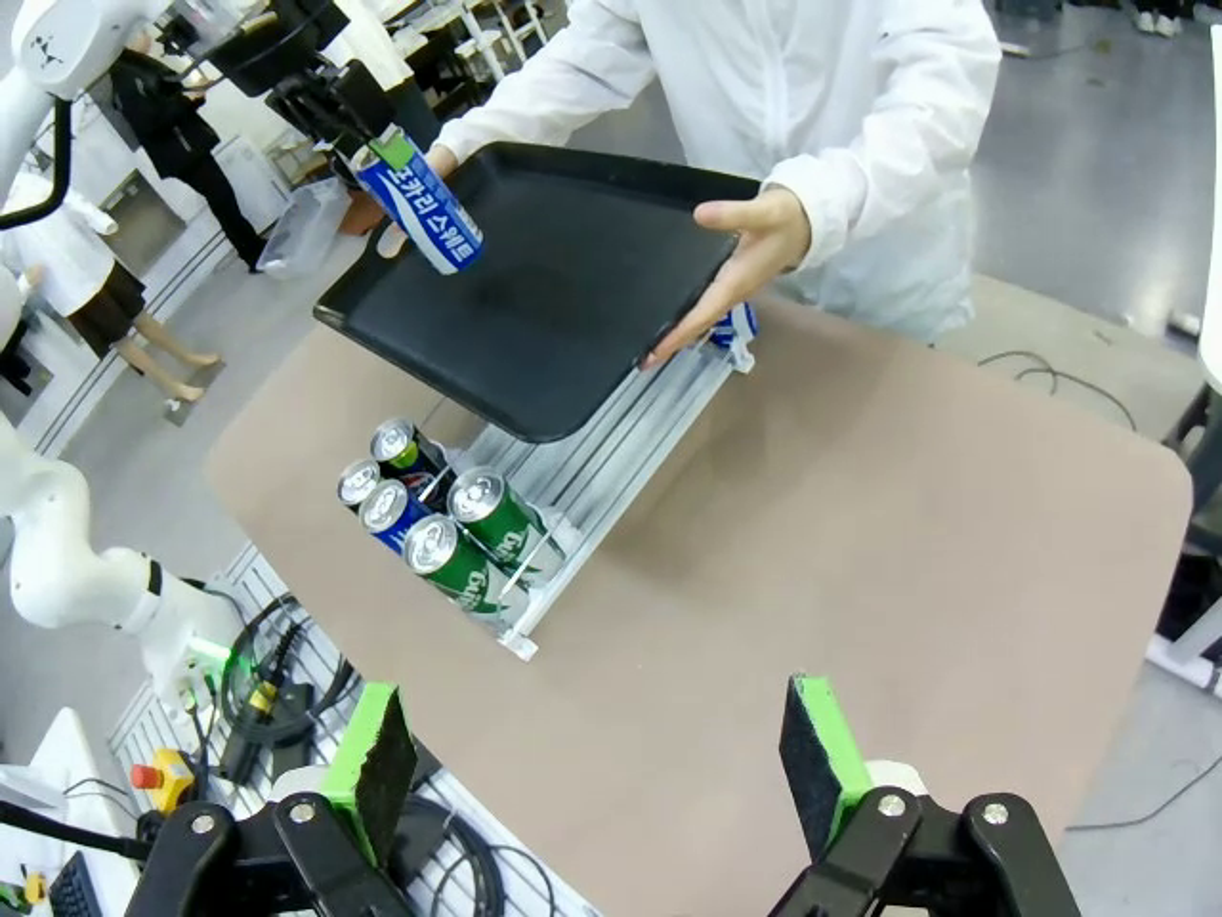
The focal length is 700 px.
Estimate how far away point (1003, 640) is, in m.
0.475
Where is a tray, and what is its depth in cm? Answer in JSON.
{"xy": [596, 258], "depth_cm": 59.0}
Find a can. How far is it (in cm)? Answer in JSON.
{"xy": [485, 505], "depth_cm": 53.7}
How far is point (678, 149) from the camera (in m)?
2.587
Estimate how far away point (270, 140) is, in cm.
367.7
